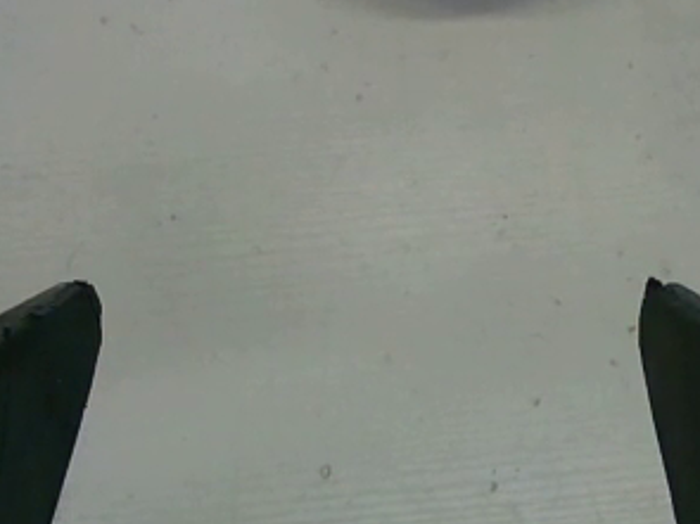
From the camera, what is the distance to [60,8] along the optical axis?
1.150ft

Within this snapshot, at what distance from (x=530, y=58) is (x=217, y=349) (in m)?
0.172

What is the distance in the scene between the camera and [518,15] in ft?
1.236

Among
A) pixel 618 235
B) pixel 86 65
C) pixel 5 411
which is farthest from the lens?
pixel 618 235

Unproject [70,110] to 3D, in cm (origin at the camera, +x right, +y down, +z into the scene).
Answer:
(-10.4, -5.7, 34.7)

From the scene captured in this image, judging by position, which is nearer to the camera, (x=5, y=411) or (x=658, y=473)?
(x=5, y=411)

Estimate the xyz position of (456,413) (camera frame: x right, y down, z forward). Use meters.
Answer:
(0.041, 0.058, 0.358)

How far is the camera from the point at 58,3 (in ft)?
1.149

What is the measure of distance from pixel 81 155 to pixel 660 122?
0.234 meters

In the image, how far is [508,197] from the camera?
1.209 feet

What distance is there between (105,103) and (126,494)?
0.142 m

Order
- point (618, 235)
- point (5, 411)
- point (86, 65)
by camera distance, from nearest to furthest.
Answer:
point (5, 411), point (86, 65), point (618, 235)

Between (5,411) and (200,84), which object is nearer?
(5,411)

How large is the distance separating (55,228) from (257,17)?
111 mm

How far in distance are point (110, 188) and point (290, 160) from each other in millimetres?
68

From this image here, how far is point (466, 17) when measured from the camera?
373 millimetres

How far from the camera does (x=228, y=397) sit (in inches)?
13.64

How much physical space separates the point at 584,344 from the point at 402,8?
154mm

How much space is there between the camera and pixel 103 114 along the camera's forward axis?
13.74 inches

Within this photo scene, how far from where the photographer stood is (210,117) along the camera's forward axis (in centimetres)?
35.5

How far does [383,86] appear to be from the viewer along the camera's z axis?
36.5 centimetres

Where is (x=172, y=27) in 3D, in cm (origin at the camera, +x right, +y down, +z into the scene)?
(-6.8, -9.1, 35.6)

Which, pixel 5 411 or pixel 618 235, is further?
pixel 618 235
